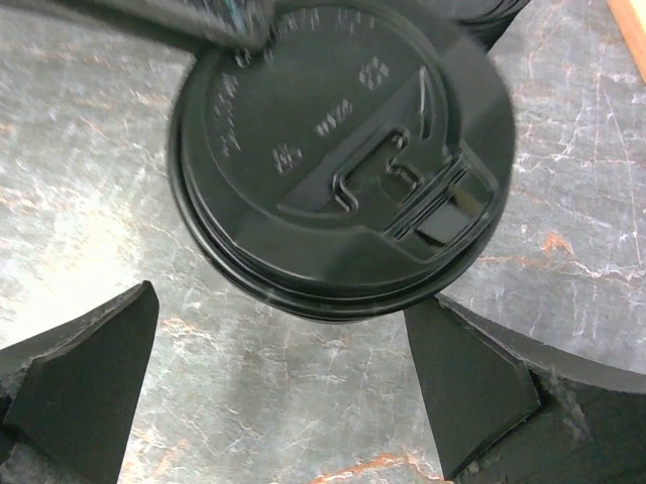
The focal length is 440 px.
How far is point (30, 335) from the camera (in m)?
0.226
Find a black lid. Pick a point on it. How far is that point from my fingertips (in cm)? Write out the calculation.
Where the fingertips would meet: pixel (279, 292), depth ≈ 15.0 cm
Black lid: pixel (341, 148), depth ≈ 10.4 cm
Forward = object depth − fingertip depth = 10.4 − 15.0 = -4.6 cm
Right of the fingertips ≈ 1.5 cm
Down from the fingertips ≈ -3.9 cm
Straight-line distance = √(forward² + right² + down²) = √((-4.6)² + 1.5² + (-3.9)²) = 6.2 cm
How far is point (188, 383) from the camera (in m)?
0.230
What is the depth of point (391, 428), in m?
0.236
